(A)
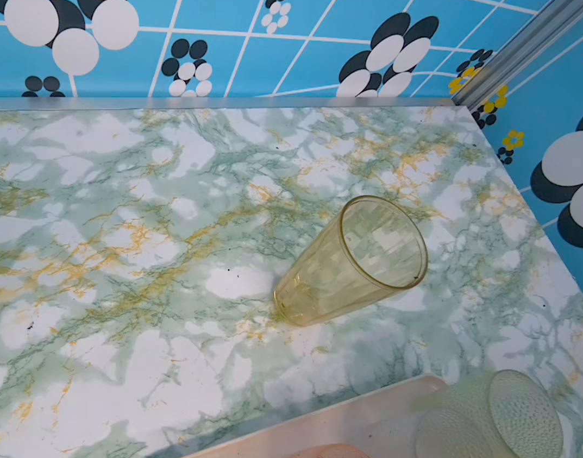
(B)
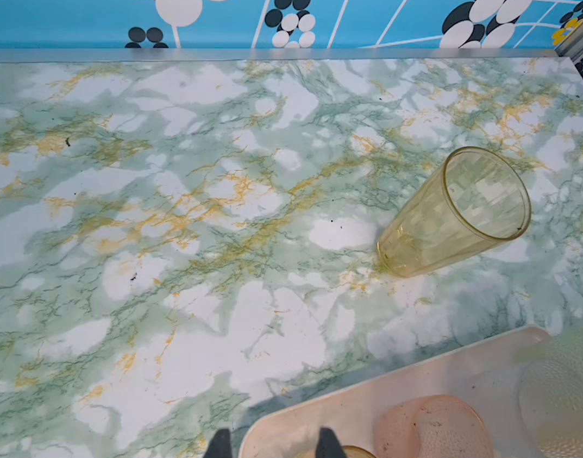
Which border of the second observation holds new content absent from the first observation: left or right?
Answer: left
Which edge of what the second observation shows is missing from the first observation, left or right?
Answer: left
